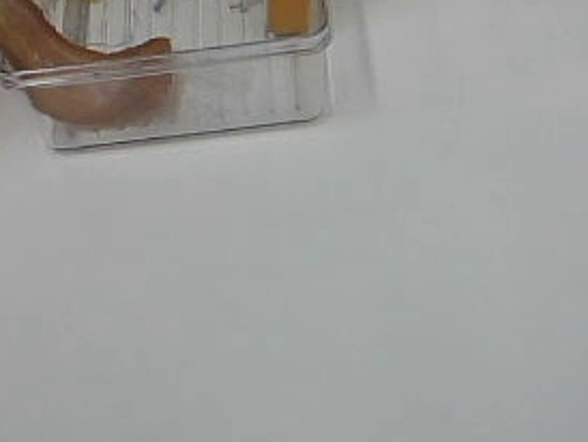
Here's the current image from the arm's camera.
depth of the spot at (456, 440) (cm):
35.3
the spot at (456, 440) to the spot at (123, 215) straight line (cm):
16.3
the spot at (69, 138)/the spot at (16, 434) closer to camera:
spot at (16, 434)
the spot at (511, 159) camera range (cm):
42.5
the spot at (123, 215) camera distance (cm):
43.0
